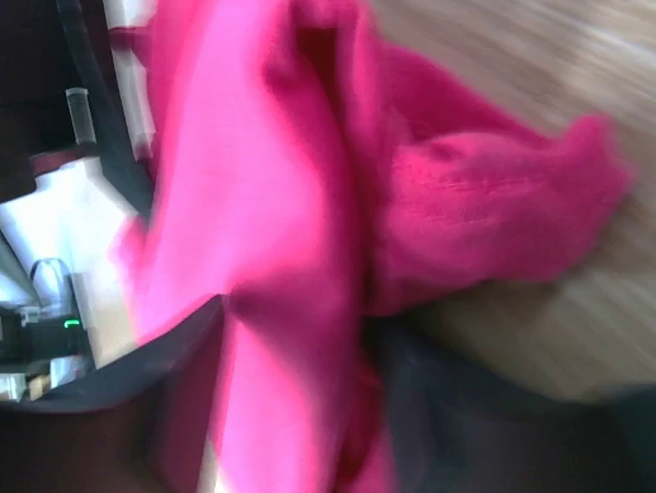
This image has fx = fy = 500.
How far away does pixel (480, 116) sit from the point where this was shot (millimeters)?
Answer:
~108 mm
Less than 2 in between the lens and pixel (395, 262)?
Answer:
no
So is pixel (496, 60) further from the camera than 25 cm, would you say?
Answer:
no
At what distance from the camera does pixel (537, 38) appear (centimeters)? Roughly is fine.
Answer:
~10 cm
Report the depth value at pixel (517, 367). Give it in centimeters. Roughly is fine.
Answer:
~12 cm
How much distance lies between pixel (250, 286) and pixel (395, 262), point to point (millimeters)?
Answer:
~47 mm
